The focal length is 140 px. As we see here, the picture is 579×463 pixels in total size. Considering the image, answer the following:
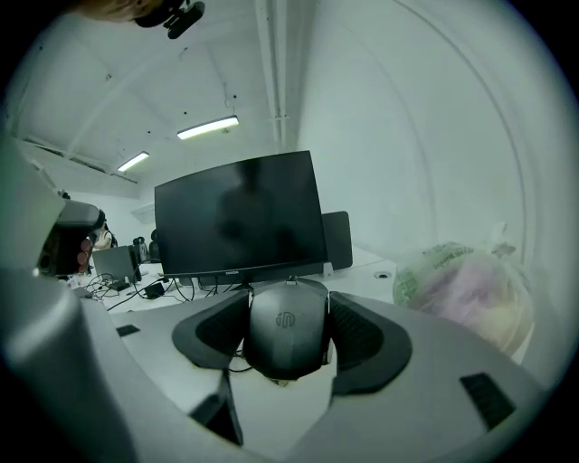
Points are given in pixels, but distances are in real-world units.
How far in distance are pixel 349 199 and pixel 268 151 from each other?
9.147 feet

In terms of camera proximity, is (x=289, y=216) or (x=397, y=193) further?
(x=397, y=193)

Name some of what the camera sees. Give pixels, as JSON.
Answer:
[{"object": "black computer mouse", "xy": [287, 336]}]

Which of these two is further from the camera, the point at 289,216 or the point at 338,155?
the point at 338,155

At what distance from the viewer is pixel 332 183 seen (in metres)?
1.260

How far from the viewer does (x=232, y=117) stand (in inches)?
70.29

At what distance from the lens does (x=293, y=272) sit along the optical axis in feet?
1.766

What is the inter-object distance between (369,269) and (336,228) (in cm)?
23.5

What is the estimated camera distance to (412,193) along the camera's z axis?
1.343ft

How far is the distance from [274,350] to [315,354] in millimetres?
23

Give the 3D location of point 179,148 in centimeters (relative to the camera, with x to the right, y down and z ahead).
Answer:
(-278.6, -199.8, 258.4)

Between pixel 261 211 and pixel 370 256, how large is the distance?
0.610 metres

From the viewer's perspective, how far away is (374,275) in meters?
0.463

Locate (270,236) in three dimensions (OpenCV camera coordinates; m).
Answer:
(-0.060, 0.025, 0.413)

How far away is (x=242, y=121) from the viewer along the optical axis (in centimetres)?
238.8

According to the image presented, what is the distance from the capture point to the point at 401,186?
0.465 metres

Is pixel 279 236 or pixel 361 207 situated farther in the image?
pixel 361 207

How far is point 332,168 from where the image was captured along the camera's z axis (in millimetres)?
1183
